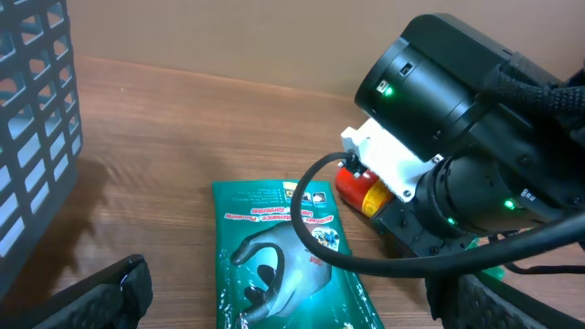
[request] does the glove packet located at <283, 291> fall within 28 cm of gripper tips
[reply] Yes.
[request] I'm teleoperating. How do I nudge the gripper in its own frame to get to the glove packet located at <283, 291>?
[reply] 0.8 cm to the left, 12.4 cm down, 10.0 cm forward.
